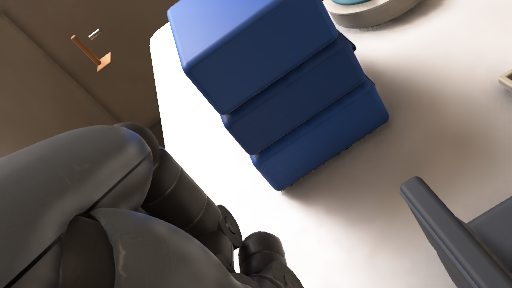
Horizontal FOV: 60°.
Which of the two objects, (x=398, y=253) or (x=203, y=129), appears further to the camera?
(x=203, y=129)

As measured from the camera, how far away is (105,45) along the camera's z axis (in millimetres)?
2056

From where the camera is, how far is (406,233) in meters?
0.359

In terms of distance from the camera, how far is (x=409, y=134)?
42.4 cm

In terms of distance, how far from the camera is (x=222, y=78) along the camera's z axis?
0.382 metres

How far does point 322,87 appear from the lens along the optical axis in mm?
407

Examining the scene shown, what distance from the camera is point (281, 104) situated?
40.6cm

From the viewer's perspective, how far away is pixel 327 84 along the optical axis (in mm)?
406

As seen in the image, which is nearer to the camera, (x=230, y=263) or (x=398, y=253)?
(x=230, y=263)

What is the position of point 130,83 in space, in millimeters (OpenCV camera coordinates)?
(-618, -298, 2189)

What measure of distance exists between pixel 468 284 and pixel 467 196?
148 mm

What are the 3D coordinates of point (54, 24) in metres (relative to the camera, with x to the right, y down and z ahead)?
(-0.884, -0.524, 1.950)

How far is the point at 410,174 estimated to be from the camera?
394mm

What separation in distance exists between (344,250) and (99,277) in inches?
12.76

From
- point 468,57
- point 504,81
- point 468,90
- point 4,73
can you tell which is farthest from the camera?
point 4,73

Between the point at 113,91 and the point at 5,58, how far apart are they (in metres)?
0.572

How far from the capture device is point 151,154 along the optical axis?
0.421ft

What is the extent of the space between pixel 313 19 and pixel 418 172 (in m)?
0.161

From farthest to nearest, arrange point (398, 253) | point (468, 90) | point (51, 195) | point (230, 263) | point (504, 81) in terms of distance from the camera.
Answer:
point (468, 90) > point (504, 81) > point (398, 253) > point (230, 263) > point (51, 195)

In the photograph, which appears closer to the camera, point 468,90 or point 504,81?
point 504,81

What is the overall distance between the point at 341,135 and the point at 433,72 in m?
0.121

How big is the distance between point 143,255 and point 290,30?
31.5 centimetres

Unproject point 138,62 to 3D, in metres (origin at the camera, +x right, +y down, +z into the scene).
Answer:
(-0.566, -0.392, 2.140)
